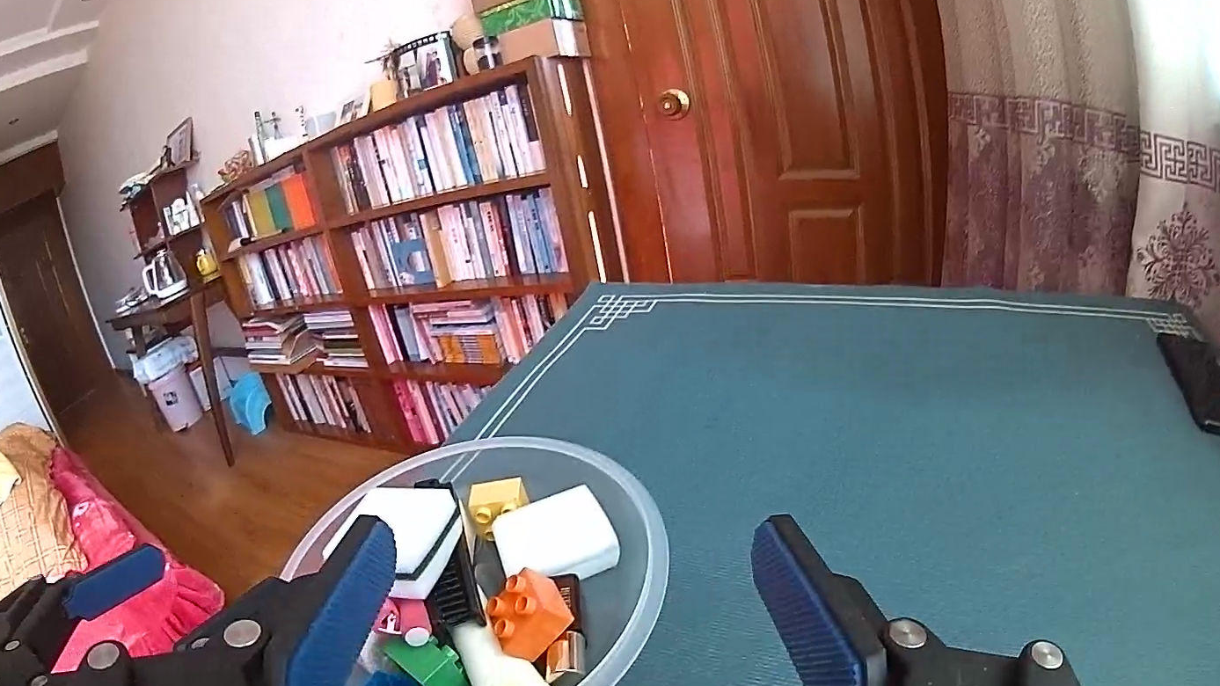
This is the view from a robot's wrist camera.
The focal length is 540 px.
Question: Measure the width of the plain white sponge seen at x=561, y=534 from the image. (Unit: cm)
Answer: Around 6.0 cm

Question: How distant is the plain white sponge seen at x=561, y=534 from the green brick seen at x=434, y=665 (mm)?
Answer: Around 96 mm

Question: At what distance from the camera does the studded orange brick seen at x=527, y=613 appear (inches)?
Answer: Around 8.8 in

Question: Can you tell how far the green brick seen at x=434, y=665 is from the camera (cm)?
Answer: Around 21.1 cm

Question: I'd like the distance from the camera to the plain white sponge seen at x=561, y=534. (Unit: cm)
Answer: Around 27.4 cm

